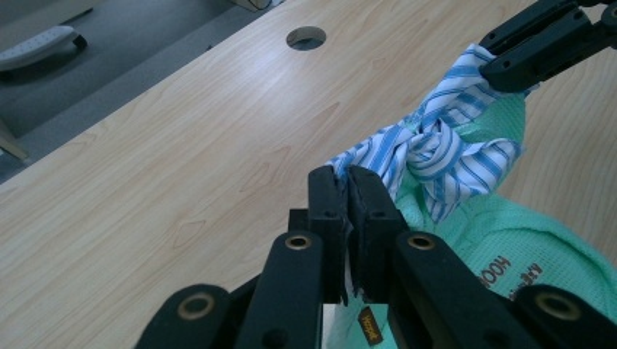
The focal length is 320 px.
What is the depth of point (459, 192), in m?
0.131
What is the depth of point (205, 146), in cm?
30.3
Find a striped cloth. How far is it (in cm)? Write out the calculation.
Position in the image: (459, 170)
Edge pixels: (411, 112), (479, 194)
Size in the image = sqrt((479 - 411)**2 + (194 - 112)**2) = 107 px
Actual size ~ 4.5 cm
Depth = focal length * actual size / size in the image = 320 * 4.5 / 107 = 13.5 cm
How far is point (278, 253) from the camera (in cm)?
6.8
